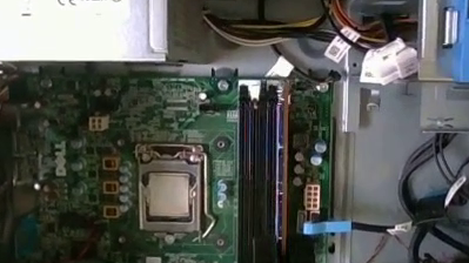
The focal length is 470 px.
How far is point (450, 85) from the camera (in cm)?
29.3
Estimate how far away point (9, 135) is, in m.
0.295
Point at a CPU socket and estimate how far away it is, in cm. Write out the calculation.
Position in the image: (172, 169)
Edges: (171, 145), (171, 231)
Apparent size = 231 - 145 = 86 px
Physical size ~ 6.5 cm
Depth = focal length * physical size / apparent size = 470 * 6.5 / 86 = 35.5 cm
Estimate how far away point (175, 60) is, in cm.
21.6
